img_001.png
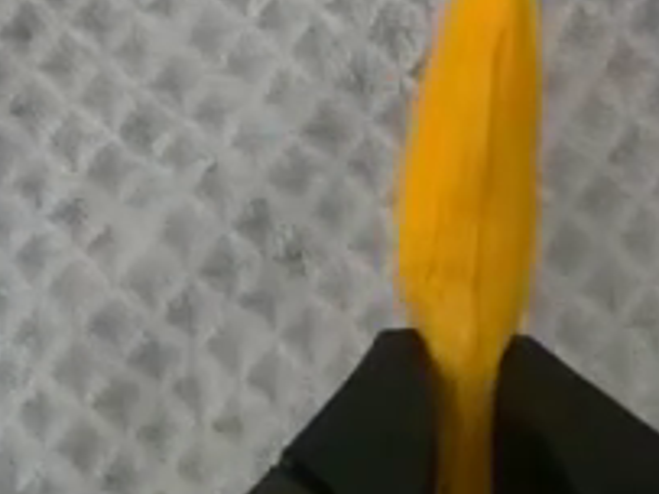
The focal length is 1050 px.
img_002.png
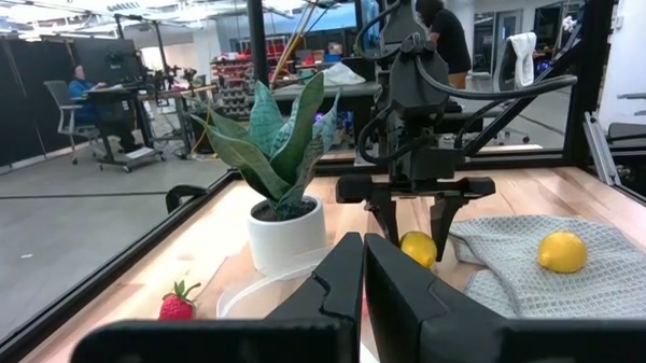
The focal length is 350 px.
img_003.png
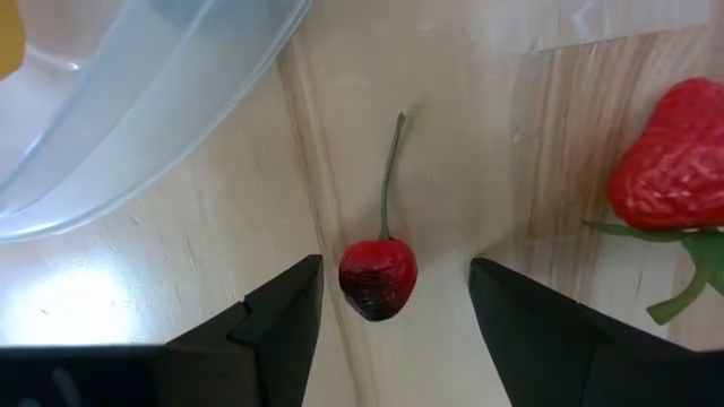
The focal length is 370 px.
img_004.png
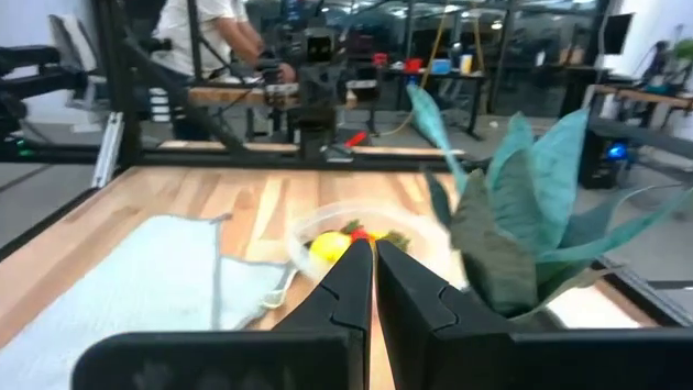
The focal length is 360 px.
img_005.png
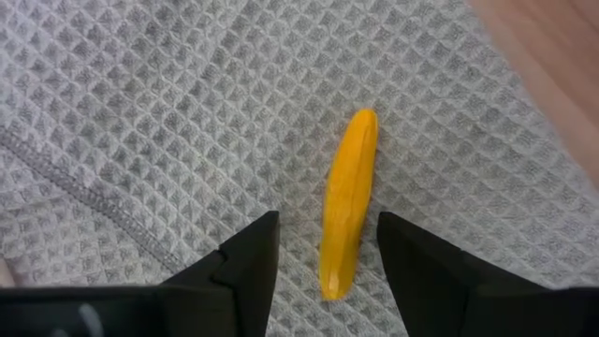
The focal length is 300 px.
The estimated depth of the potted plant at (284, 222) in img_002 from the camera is 15.5 in.
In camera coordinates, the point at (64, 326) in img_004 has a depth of 12.5 in.
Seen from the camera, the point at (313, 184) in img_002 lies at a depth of 27.5 in.
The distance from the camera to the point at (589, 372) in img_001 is 5.2 in.
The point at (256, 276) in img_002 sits 15.9 in from the camera.
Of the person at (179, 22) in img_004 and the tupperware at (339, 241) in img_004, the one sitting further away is the person.
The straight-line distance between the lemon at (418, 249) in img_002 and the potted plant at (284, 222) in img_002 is 5.8 in.
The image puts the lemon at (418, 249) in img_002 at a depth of 14.3 in.
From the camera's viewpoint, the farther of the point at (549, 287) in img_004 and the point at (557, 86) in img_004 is the point at (557, 86) in img_004.
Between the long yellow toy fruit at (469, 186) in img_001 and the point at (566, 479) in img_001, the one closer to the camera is the point at (566, 479) in img_001.
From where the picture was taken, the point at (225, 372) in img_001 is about 5.4 in away.
